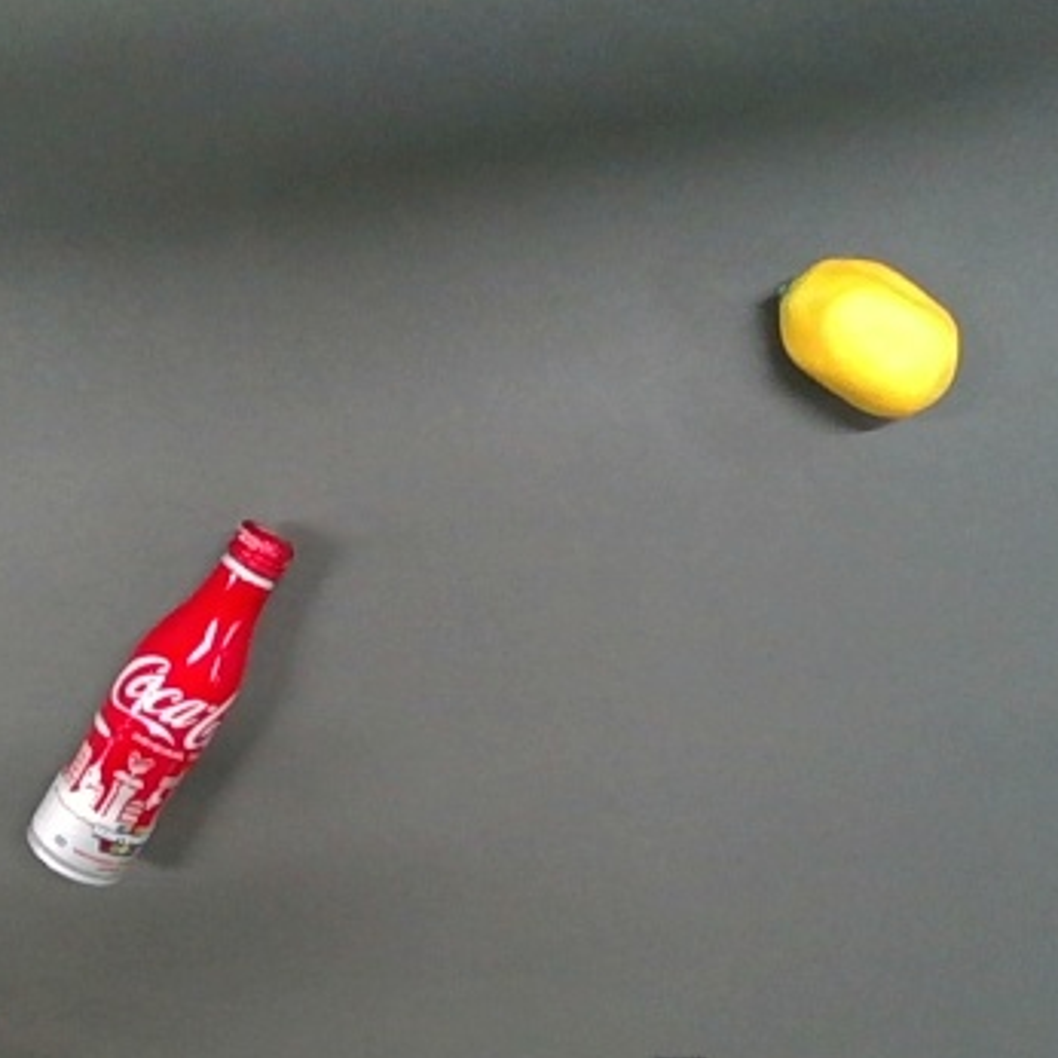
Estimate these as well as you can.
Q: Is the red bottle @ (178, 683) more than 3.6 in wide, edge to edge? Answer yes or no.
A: no
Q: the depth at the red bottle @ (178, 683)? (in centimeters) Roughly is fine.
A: That's 54 cm.
